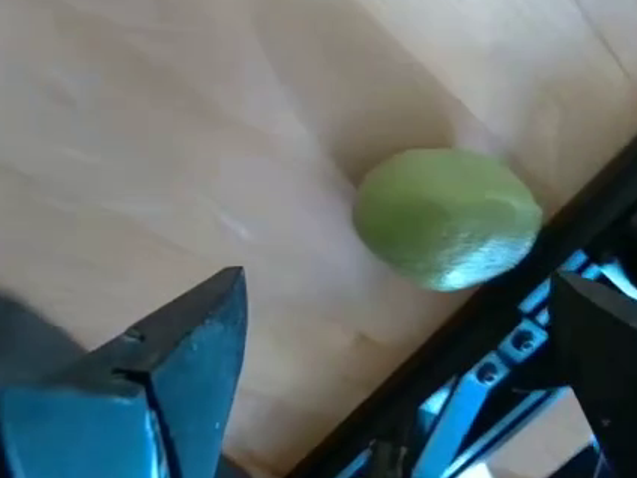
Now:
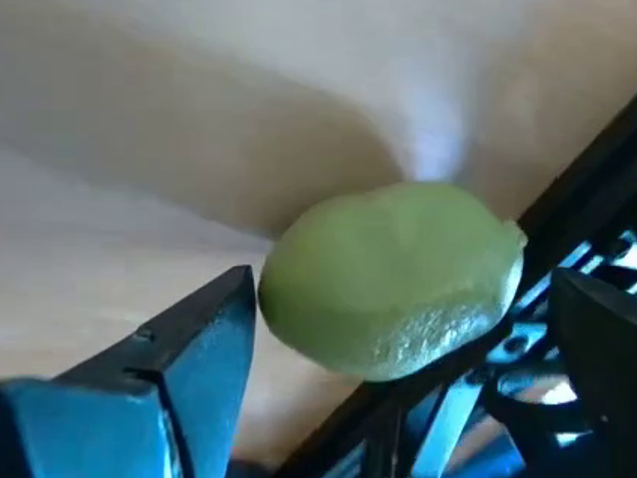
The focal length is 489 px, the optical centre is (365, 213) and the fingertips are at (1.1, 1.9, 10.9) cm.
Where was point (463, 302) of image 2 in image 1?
[504, 223]
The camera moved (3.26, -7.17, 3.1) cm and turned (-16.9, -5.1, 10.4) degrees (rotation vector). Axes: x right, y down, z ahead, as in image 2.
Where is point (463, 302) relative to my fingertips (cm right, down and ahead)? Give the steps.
In image 1: (504, 223)
Lens distortion: small
Without the rotation = (504, 223) rotated by (16.9, 5.1, -10.4) degrees = (546, 42)
Disparity in y = 42 - 302 = -260 px
Pixels from centre = 42 - 213 = -171 px
Depth = (focal length * move down - pixels from centre * move ahead) / disparity = (489 * (-7.17) - (-171) * 3.1) / (-260) = (-3506.13 - (-530.1)) / (-260) = -2976.03 / (-260) = 11.4 cm
Right of the camera = (x - centre x) * depth / focal length = (463 - 365) * 11.4 / 489 = 2.3 cm
Down from the camera = (y - centre y) * depth / focal length = (302 - 213) * 11.4 / 489 = 2.1 cm
From the fingertips = (right, down, depth) - fingertips = (2.3, 2.1, 11.4) - (1.1, 1.9, 10.9) = (1.2, 0.2, 0.5) cm
Between the fingers? yes
